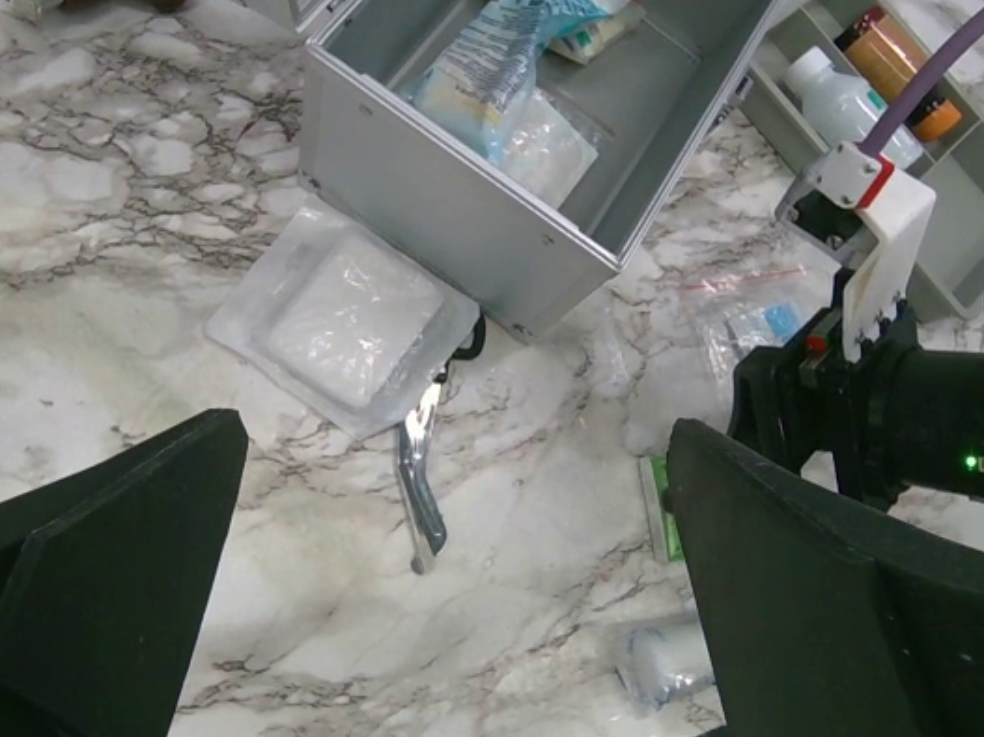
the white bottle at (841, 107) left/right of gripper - Right.
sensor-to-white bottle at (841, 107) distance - 47 cm.
